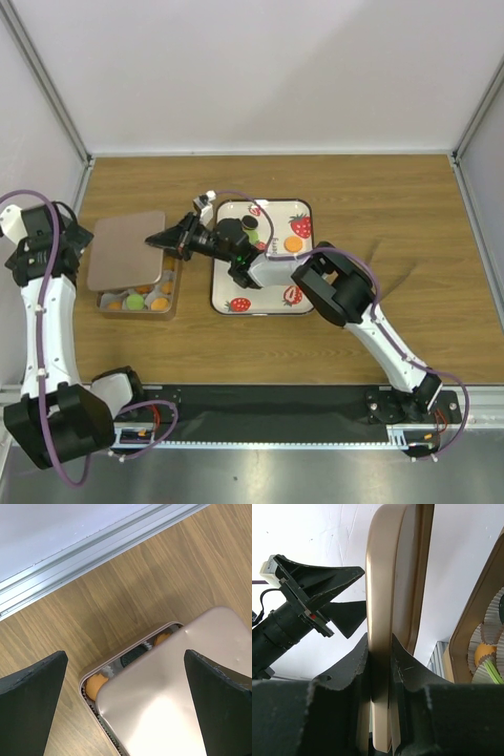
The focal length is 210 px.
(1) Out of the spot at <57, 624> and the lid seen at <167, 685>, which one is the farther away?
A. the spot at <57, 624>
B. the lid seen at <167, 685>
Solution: A.
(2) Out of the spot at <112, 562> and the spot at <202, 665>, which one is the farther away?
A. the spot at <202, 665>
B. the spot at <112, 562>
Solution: B.
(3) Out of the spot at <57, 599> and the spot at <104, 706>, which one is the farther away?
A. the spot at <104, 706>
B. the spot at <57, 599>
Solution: B.
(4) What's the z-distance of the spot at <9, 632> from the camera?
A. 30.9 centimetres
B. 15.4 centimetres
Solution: A.
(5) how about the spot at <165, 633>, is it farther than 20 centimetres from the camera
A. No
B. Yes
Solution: B.
